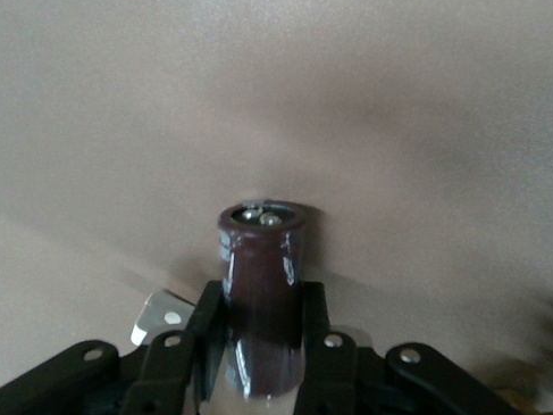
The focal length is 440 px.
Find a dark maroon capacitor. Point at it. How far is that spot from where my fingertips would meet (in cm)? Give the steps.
Where the fingertips would meet: at (263, 322), depth ≈ 16.4 cm
Dark maroon capacitor: at (261, 265), depth ≈ 14.0 cm
Ahead = object depth − fingertip depth = 14.0 − 16.4 = -2.4 cm
Right of the fingertips ≈ 0.1 cm
Down from the fingertips ≈ -2.8 cm
Total distance = √(ahead² + right² + down²) = √((-2.4)² + 0.1² + (-2.8)²) = 3.7 cm
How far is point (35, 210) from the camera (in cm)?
18.2
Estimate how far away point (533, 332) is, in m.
0.158
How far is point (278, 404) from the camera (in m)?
0.187
